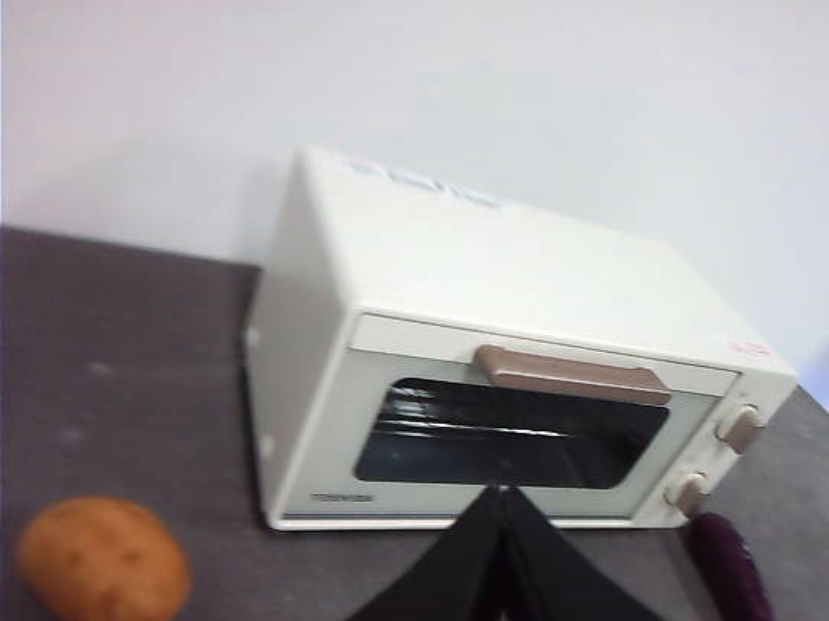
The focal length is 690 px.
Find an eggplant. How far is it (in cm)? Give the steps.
Position in the image: (734, 574)
Opposite edges: (707, 589), (756, 565)
Size in the image = √((756 - 707)² + (589 - 565)²) = 55 px
Physical size ≈ 4.6 cm
Distance = focal length × physical size / size in the image = 690 × 4.6 / 55 = 57.7 cm
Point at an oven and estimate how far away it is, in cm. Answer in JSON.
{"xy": [505, 369], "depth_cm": 38.4}
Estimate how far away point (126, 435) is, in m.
0.49
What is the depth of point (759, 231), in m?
1.01
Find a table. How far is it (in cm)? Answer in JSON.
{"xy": [107, 369], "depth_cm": 53.0}
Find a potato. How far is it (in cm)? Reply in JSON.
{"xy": [106, 568], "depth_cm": 35.1}
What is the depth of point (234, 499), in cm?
48.0
